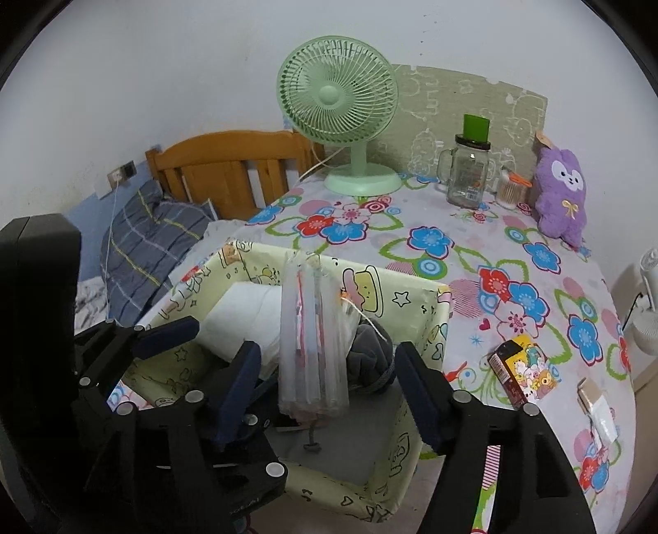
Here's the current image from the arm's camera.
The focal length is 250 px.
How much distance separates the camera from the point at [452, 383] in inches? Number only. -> 8.0
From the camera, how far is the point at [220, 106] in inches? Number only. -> 25.4
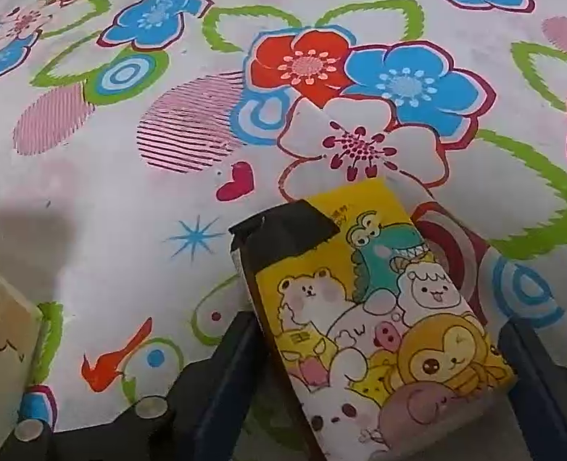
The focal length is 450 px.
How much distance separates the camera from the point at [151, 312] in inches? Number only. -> 5.4
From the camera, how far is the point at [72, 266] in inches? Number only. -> 6.0
